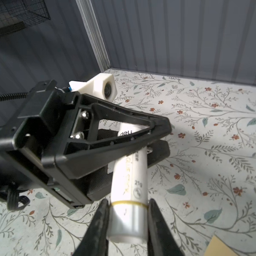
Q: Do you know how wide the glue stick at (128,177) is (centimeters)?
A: Just about 2.2 centimetres.
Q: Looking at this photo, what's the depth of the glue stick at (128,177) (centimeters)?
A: Close to 9.0 centimetres.
